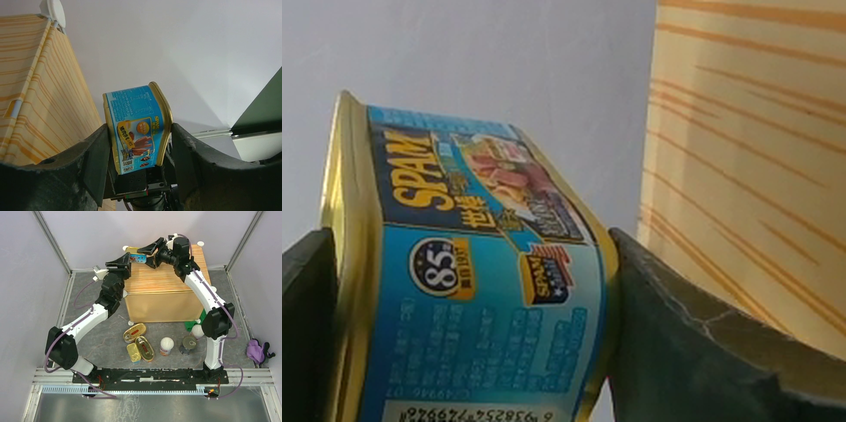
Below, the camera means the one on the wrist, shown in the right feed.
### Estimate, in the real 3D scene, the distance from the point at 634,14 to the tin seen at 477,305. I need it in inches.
Just about 26.0 in.

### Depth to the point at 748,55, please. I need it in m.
It's about 0.169 m away.

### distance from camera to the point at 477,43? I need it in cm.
Its depth is about 69.0 cm.

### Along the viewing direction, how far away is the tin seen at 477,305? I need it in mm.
110 mm.

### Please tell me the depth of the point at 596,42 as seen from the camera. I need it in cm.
72.5 cm or so.

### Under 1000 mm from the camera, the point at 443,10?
yes

